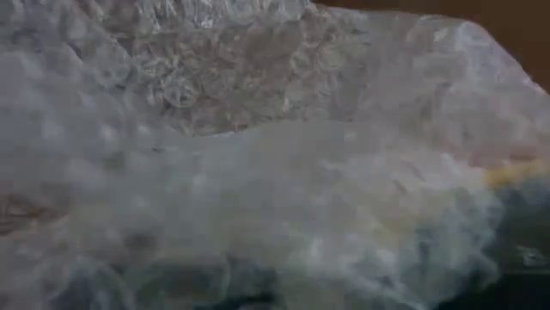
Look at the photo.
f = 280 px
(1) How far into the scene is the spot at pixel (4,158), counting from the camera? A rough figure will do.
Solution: 9 cm.
